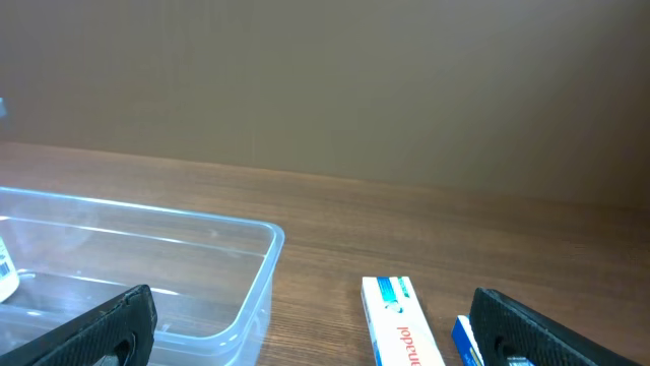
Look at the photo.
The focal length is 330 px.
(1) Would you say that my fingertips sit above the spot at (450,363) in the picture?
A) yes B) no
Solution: A)
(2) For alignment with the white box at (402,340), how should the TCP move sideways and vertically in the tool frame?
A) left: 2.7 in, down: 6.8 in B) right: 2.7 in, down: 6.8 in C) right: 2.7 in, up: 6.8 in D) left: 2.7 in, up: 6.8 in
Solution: B)
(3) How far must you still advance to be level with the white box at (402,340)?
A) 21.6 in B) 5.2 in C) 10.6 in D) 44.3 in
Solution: B)
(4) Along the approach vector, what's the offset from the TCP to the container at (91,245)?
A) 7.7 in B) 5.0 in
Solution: A)
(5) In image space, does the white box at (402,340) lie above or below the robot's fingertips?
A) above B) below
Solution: B)
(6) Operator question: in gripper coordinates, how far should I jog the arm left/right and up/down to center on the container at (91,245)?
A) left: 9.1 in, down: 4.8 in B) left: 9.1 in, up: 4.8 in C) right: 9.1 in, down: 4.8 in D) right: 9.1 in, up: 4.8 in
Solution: A)
